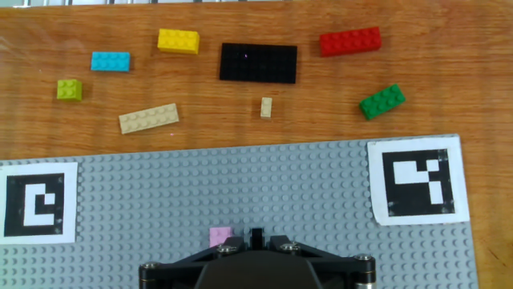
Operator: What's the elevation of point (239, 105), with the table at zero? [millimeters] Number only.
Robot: 0
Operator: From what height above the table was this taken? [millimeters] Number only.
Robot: 297
